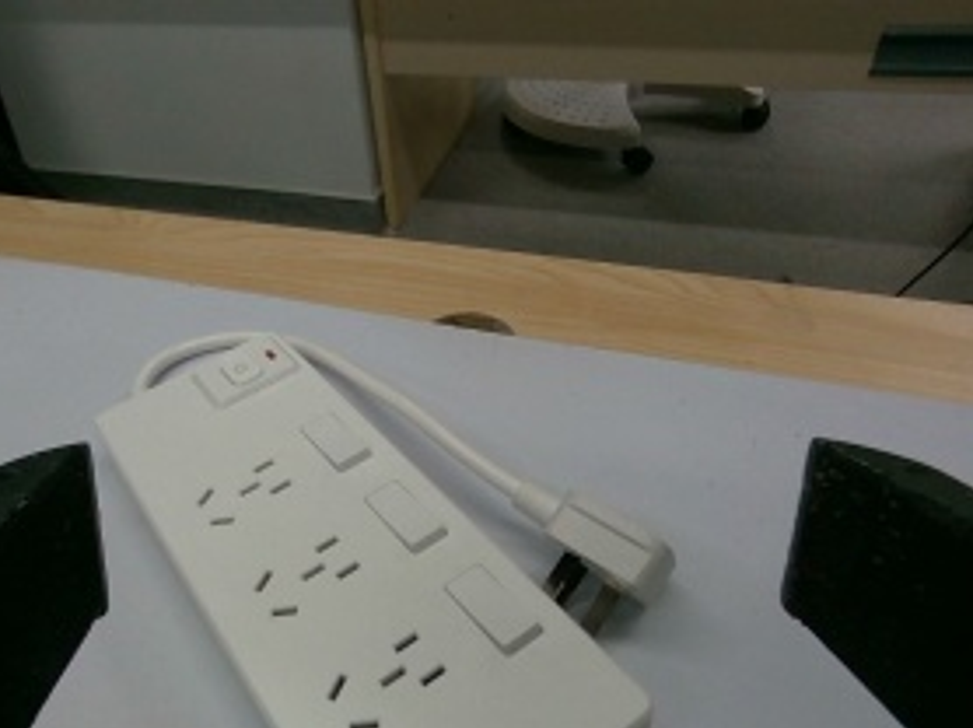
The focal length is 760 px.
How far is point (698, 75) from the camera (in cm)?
127.1
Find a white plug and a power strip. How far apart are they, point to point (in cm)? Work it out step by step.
White plug: pixel (600, 568), depth ~ 22.5 cm
Power strip: pixel (372, 614), depth ~ 22.5 cm
Difference in the image plane ~ 6.9 cm
Depth difference = 22.5 - 22.5 = 0.0 cm
Distance = sqrt(difference in the image plane**2 + depth difference**2) = sqrt(6.9**2 + 0.0**2) = 6.9 cm
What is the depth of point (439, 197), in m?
1.734
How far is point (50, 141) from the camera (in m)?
1.769
